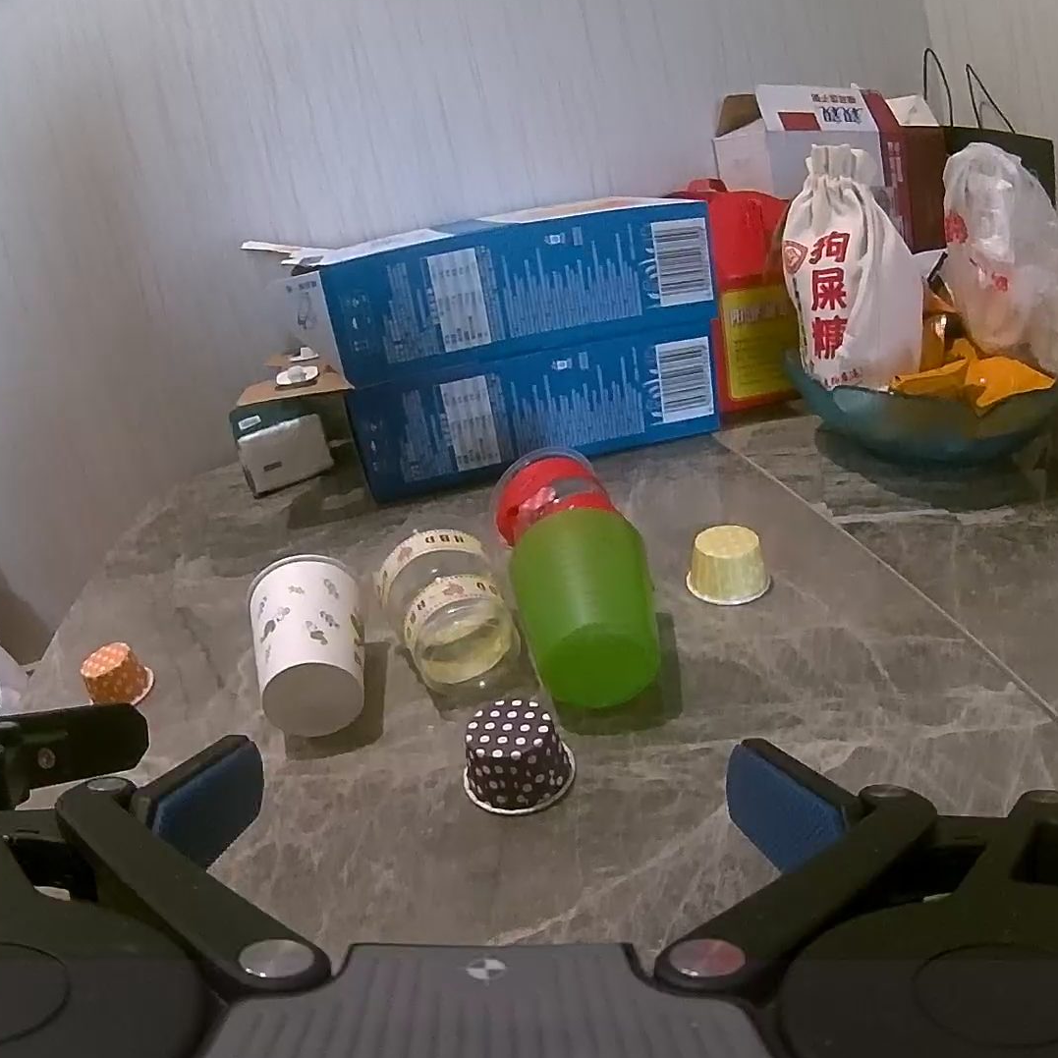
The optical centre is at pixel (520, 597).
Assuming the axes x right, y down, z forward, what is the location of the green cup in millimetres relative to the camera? [36, 19, 316]
